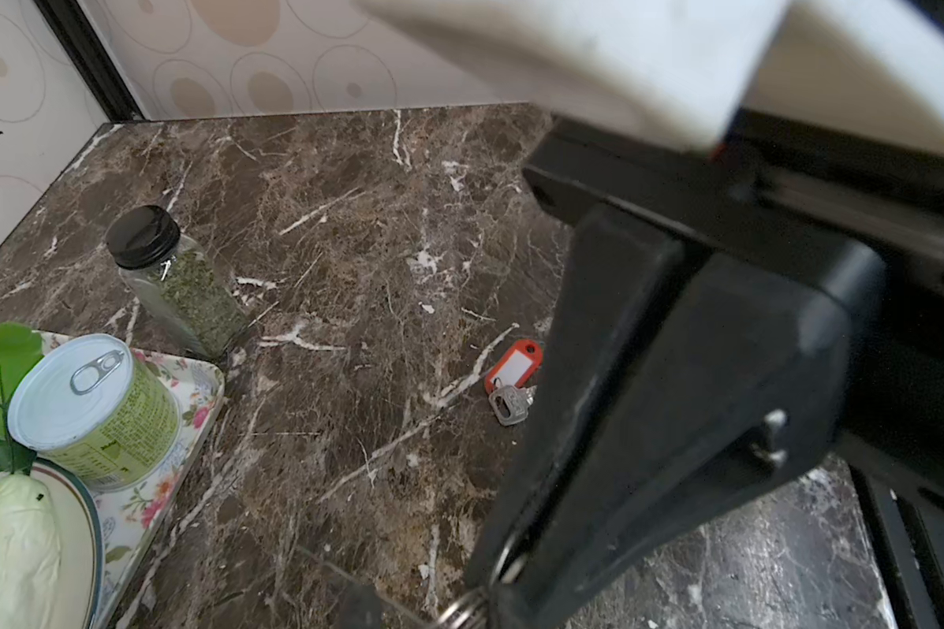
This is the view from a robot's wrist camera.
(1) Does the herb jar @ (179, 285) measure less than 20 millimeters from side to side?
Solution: no
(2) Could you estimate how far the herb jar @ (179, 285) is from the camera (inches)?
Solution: 13.8 inches
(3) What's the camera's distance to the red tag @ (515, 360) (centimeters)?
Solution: 35.6 centimeters
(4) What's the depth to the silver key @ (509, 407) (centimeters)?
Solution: 33.6 centimeters
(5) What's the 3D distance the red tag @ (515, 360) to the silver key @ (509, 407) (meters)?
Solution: 0.033 meters
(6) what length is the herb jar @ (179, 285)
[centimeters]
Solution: 11.7 centimeters
